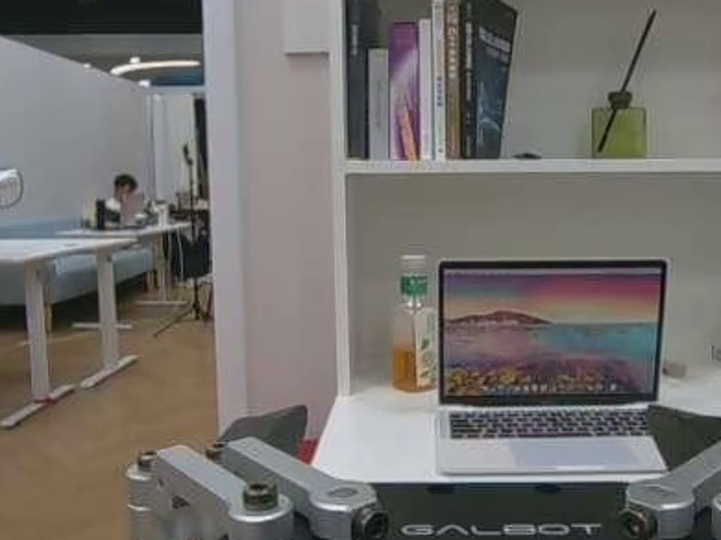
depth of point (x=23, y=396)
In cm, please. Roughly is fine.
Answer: Its depth is about 372 centimeters.
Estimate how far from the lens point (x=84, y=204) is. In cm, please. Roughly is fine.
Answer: The depth is 590 centimeters.
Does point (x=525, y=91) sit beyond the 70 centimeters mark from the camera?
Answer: Yes
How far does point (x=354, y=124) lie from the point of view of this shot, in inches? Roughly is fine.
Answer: Maybe 43 inches.
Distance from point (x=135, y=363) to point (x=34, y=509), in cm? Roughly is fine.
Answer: I get 181 centimeters.
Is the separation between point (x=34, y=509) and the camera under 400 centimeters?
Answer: Yes
